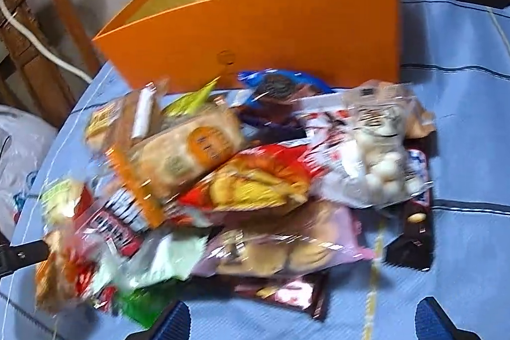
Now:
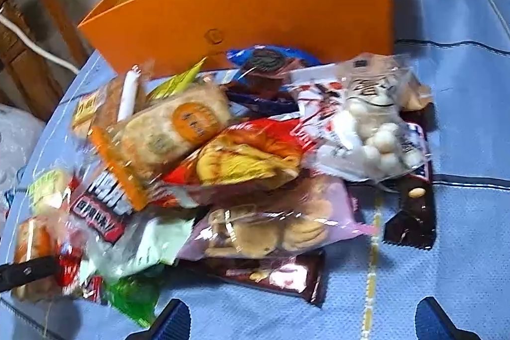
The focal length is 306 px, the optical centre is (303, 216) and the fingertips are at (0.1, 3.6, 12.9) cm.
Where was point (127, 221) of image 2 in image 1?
[143, 237]
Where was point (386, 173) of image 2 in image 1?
[389, 199]
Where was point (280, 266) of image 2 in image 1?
[286, 284]
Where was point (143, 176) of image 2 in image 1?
[160, 196]
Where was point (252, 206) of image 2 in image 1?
[262, 228]
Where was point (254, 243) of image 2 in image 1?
[263, 262]
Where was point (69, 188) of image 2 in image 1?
[80, 197]
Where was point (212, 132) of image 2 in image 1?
[225, 156]
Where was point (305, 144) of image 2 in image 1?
[312, 170]
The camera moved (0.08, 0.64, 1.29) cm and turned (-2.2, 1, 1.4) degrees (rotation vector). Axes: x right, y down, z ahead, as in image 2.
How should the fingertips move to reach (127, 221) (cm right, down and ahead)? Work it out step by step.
Match in image 1: (143, 237)
Lens distortion: too large to triangulate
Depth by eye ≈ 16.6 cm
Right of the camera ≈ -10.9 cm
Down from the camera ≈ 0.3 cm
Offset = (right, down, depth) − fingertips = (-10.9, 0.3, 16.6) − (0.1, 3.6, 12.9) = (-11.0, -3.3, 3.7) cm
Between the fingers? no
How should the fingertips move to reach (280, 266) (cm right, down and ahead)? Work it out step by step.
Match in image 1: (286, 284)
Lens distortion: small
Corrected for the turn = (286, 284) rotated by (2.2, -1, -1.4) degrees = (282, 272)
Disparity in y = 272 − 266 = 6 px, too small to triangulate
Depth by eye ≈ 18.9 cm
Right of the camera = (x − centre x) × depth / focal length = (280 − 303) × 18.9 / 306 = -1.4 cm
Down from the camera = (y − centre y) × depth / focal length = (266 − 216) × 18.9 / 306 = 3.1 cm
Offset = (right, down, depth) − fingertips = (-1.4, 3.1, 18.9) − (0.1, 3.6, 12.9) = (-1.5, -0.5, 6.0) cm
Between the fingers? no
